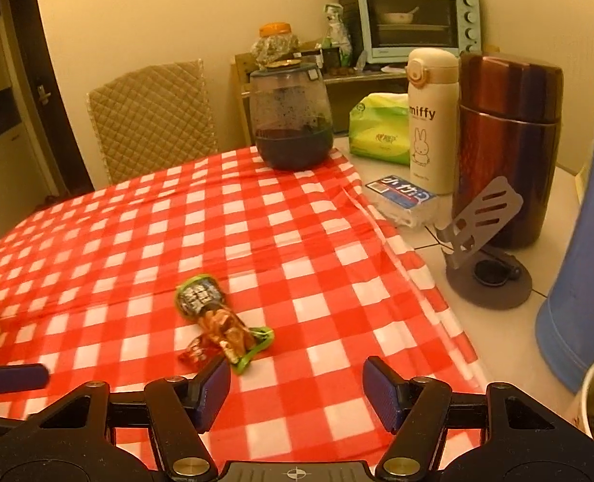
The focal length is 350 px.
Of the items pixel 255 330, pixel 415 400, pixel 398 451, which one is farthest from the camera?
pixel 255 330

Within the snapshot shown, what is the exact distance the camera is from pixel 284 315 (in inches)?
12.08

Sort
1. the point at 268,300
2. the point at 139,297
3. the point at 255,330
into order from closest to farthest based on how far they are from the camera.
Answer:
the point at 255,330 < the point at 268,300 < the point at 139,297

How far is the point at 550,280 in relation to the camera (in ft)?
0.959

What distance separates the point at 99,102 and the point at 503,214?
125.8 cm

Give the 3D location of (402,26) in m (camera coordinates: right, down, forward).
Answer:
(0.352, -0.739, 1.028)

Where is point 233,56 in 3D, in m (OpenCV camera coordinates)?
(-0.242, -0.725, 1.253)

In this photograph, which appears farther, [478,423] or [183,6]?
[183,6]

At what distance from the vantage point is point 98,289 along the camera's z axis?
0.375 meters

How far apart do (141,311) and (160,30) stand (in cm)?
127.3

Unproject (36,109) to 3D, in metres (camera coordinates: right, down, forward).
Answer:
(-2.357, -1.281, 2.489)

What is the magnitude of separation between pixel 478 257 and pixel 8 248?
0.783m

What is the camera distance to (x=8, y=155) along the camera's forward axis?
2.168 metres

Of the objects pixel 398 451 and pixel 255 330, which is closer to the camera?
pixel 398 451

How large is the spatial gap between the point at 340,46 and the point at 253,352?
1.187 m

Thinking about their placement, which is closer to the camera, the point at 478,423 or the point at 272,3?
the point at 478,423

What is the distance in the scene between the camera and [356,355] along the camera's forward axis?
0.261 meters

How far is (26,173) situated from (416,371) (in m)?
3.329

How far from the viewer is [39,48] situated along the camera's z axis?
2.230 metres

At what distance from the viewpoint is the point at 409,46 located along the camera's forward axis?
1058 mm

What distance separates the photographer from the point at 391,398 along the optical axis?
0.305 feet

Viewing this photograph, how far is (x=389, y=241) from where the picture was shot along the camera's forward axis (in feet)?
1.198

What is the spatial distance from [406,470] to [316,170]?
20.33 inches
